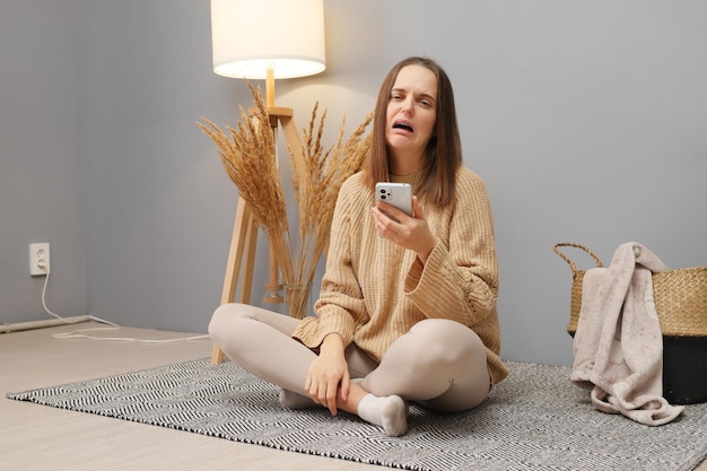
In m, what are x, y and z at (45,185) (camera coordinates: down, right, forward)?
(-0.18, -1.12, 3.15)

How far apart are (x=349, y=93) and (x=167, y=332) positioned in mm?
1067

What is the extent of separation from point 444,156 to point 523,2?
0.75m

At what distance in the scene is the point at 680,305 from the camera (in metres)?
1.72

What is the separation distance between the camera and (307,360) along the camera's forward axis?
162cm

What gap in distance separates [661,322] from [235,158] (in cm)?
113

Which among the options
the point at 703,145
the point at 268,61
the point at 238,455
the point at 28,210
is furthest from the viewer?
the point at 28,210

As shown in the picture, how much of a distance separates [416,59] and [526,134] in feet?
1.98

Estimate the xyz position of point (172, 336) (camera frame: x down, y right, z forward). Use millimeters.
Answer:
(336, -607, 2908)

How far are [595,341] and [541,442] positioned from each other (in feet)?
1.26

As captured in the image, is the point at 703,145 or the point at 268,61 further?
the point at 268,61

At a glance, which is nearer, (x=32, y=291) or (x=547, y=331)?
(x=547, y=331)

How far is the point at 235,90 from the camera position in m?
2.83

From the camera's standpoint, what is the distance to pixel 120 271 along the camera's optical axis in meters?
3.19

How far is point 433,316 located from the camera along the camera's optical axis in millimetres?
1548

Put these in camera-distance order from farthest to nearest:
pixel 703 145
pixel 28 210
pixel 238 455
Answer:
1. pixel 28 210
2. pixel 703 145
3. pixel 238 455

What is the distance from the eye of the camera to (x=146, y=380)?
2.08m

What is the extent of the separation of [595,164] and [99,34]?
1.95 metres

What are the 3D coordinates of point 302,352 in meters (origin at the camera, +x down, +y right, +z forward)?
(0.22, -0.10, 1.63)

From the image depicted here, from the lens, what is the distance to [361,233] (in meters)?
1.76

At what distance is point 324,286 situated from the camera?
1759 mm

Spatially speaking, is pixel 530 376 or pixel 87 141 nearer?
pixel 530 376

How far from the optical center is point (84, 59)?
3268mm
